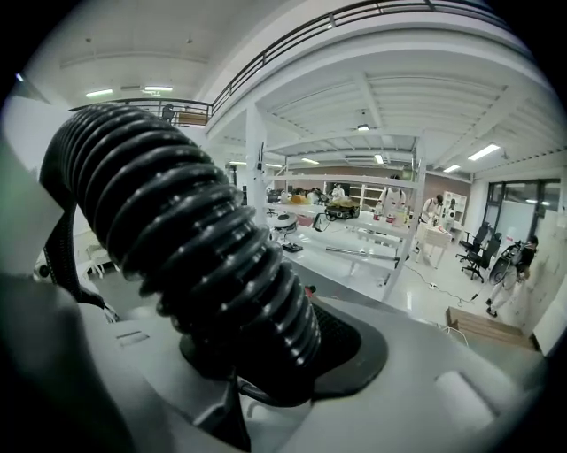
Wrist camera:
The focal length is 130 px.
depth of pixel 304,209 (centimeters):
172
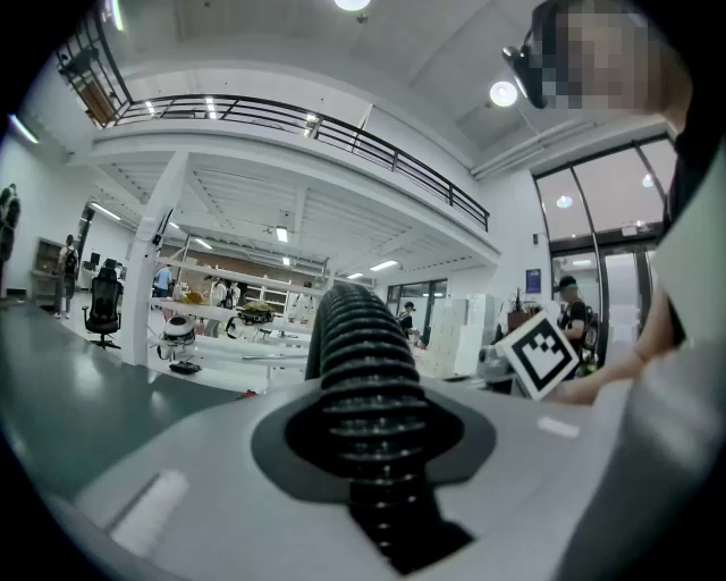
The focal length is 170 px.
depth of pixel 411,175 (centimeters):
245
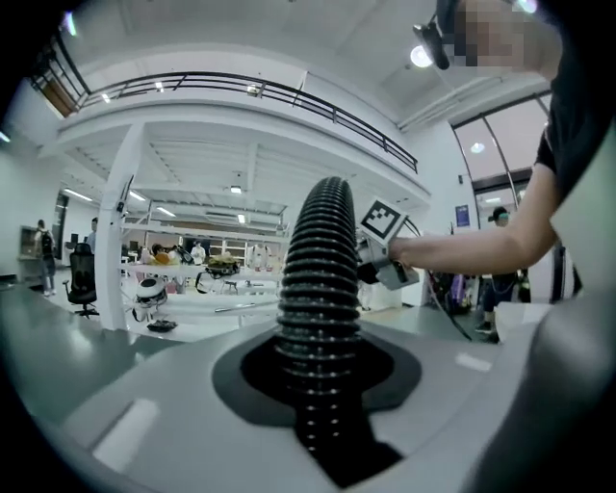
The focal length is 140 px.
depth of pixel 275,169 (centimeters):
263
